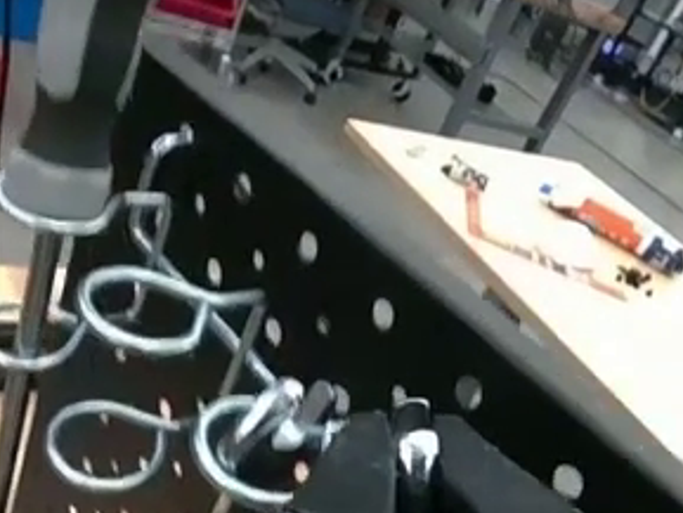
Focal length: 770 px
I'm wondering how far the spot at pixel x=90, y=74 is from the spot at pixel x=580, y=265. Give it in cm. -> Close to 127.4 centimeters.
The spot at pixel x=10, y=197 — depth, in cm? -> 17.1 centimeters.
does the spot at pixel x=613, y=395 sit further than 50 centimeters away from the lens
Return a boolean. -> true
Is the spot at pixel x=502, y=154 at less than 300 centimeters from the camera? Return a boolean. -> true
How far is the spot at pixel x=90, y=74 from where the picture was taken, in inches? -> I'd estimate 6.1 inches.
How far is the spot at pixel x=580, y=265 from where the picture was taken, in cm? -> That's 133.9 centimeters.
